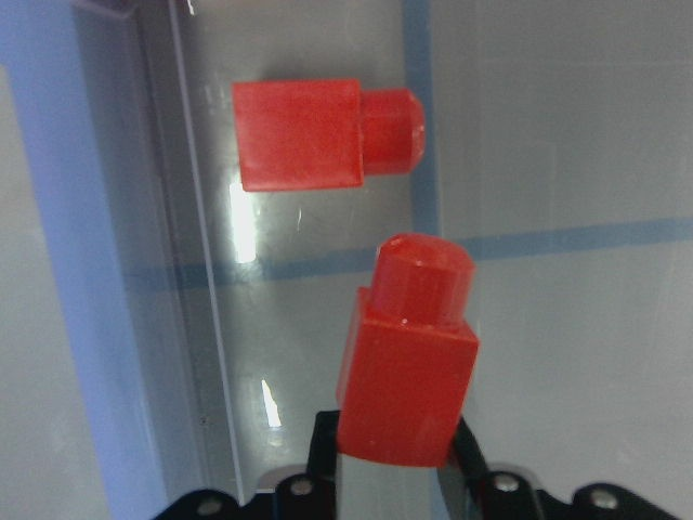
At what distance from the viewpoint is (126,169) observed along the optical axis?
163 millimetres

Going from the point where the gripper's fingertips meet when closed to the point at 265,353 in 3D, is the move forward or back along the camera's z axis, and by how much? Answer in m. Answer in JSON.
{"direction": "forward", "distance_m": 0.045}

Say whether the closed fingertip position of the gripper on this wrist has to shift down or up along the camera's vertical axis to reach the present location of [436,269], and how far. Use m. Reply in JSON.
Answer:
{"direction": "up", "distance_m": 0.056}

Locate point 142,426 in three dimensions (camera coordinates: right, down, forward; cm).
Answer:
(-7.0, 5.5, 16.9)

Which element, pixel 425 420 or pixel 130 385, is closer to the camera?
pixel 425 420

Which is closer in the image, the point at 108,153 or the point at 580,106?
the point at 108,153

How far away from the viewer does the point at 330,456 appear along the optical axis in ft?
0.424

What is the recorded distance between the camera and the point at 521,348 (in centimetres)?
21.3

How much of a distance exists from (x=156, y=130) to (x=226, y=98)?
0.091 feet

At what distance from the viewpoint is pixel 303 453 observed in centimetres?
21.9

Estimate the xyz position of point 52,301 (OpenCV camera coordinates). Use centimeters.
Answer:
(-7.3, 1.0, 12.3)

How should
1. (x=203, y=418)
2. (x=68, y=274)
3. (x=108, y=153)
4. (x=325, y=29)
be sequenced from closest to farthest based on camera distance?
(x=68, y=274), (x=108, y=153), (x=325, y=29), (x=203, y=418)

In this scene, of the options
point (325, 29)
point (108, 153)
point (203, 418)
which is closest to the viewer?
point (108, 153)

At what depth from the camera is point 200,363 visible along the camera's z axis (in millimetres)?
205

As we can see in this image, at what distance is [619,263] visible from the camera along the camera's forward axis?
0.674 feet

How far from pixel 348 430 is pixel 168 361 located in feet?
0.293

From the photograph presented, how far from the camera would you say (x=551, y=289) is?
207mm

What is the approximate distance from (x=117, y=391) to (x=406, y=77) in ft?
0.467

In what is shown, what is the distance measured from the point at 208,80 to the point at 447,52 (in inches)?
3.35

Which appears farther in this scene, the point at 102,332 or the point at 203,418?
the point at 203,418

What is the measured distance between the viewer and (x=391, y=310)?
134mm

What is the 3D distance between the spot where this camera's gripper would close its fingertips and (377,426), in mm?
31

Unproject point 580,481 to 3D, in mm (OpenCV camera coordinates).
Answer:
(108, 102, 233)

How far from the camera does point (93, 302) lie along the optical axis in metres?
0.141

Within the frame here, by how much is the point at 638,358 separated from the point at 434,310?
13.7 centimetres

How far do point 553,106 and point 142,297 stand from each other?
16.3 centimetres

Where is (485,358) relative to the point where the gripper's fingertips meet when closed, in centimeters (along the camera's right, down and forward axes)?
(4.5, -1.7, 5.3)
